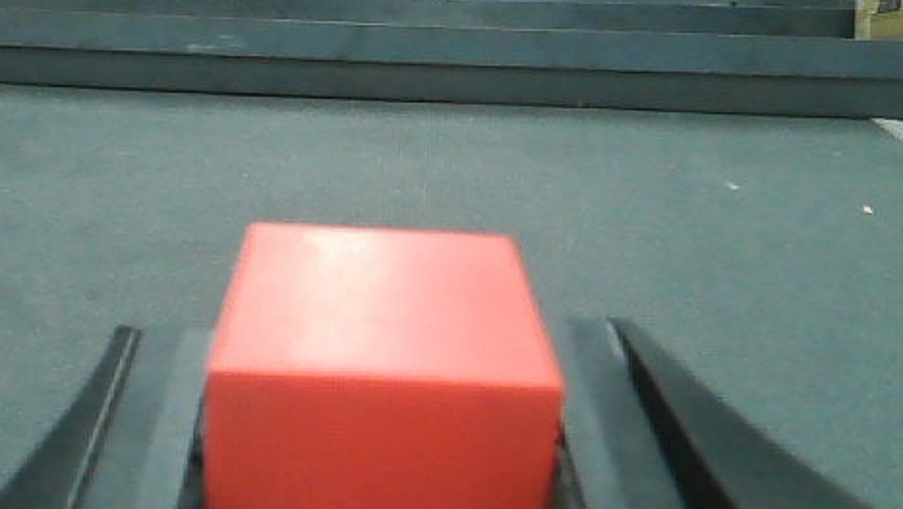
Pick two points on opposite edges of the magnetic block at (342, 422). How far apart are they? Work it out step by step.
True span ≈ 3.4 cm
Edges: (203, 422), (559, 422)
Span in the image = 559 − 203 = 356 px
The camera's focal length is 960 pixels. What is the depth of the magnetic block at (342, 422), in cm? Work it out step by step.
Distance = focal length × true span / span in the image = 960 × 3.4 / 356 = 9.2 cm
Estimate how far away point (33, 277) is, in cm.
61.6
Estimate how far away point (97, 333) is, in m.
0.560
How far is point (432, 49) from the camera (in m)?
0.920
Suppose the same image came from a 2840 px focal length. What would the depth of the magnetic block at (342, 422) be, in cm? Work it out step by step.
Distance = focal length × true span / span in the image = 2840 × 3.4 / 356 = 27.1 cm
